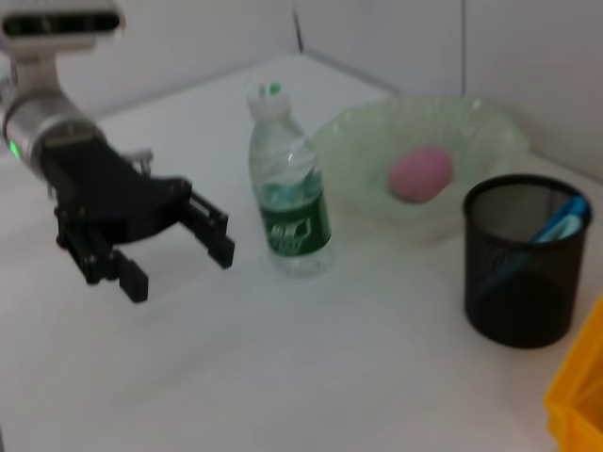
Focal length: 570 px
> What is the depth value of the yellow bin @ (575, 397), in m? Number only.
0.31
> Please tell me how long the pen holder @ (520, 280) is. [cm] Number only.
13
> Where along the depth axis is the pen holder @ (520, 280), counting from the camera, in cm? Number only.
39
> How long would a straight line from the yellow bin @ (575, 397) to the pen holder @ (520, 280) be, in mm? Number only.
93
